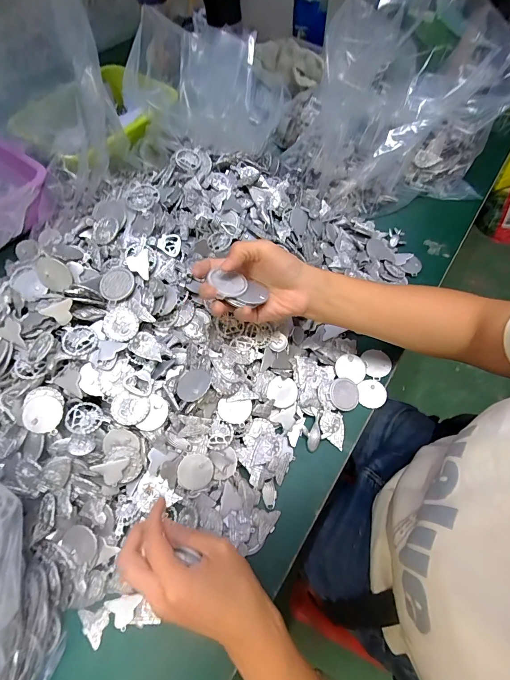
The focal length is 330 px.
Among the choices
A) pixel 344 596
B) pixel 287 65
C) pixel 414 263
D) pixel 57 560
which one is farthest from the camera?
pixel 287 65

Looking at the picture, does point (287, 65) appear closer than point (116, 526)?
No

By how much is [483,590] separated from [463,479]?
0.07m

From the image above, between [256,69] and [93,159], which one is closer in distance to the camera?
[93,159]

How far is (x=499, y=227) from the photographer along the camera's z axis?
1.54m

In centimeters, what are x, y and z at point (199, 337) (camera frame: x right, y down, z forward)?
(-6.6, -0.1, 40.4)

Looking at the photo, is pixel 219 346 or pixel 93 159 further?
pixel 93 159

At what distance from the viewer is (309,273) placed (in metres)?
0.34

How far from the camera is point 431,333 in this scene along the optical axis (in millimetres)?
360

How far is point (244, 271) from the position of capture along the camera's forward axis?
36.1 cm

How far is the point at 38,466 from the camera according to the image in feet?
1.10

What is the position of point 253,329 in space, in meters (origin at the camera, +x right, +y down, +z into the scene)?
(-0.001, -0.011, 0.403)

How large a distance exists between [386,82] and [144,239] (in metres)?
0.60

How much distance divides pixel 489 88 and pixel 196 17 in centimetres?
61.9

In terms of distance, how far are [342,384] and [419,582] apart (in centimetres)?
21.6

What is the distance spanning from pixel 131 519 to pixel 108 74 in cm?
80.4

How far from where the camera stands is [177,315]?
405 millimetres

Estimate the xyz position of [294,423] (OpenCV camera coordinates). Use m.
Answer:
(0.048, 0.101, 0.390)

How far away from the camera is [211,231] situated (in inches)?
18.36

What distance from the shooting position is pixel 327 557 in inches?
16.40

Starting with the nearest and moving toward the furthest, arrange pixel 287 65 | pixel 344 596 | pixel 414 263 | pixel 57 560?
1. pixel 57 560
2. pixel 344 596
3. pixel 414 263
4. pixel 287 65

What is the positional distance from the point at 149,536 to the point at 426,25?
669mm

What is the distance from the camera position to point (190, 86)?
27.26 inches
